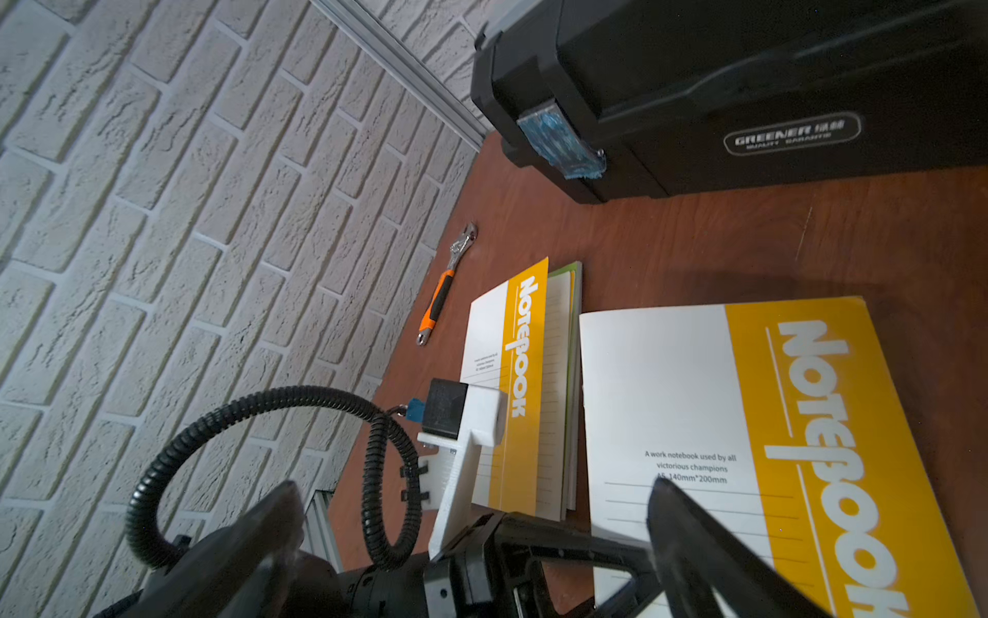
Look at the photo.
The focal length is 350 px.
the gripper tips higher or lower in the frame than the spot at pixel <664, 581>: Higher
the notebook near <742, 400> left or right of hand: Right
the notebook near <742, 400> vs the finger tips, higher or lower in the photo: Higher
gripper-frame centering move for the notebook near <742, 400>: Right by 0.136 m and down by 0.034 m
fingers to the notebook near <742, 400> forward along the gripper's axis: 0.078 m
